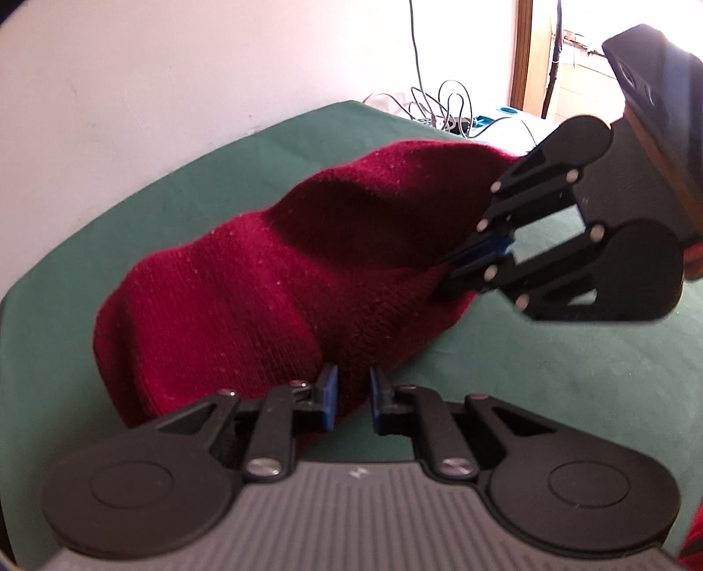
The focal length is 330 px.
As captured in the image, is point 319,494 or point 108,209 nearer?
point 319,494

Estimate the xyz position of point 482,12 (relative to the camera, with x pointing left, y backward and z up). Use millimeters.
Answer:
(-352, -687, 806)

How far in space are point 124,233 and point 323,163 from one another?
291 mm

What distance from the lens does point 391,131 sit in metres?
0.49

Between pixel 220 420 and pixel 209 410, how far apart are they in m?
0.01

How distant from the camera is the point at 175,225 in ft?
1.15

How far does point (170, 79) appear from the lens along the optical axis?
1.287ft

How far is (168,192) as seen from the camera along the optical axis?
1.371 ft

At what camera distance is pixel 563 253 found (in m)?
0.13

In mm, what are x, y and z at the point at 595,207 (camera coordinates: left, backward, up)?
(-102, -117, 33)

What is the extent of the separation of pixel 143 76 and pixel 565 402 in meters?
0.65

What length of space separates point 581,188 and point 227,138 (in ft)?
1.87

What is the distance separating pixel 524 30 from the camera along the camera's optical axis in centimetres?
79.6

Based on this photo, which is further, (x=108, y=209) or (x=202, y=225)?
(x=108, y=209)

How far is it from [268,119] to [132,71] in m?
0.28

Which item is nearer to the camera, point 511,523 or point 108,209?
point 511,523

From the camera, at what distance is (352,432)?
18.3cm

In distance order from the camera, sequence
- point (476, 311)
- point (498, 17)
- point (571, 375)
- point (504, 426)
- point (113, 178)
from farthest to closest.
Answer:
point (498, 17) > point (113, 178) > point (476, 311) > point (571, 375) > point (504, 426)

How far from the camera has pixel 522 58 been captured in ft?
2.87

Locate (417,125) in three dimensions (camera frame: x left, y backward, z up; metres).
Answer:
(-0.088, -0.498, 0.260)

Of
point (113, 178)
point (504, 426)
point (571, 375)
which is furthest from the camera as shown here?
point (113, 178)

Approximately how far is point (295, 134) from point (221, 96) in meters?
0.16

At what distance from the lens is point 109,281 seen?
288mm
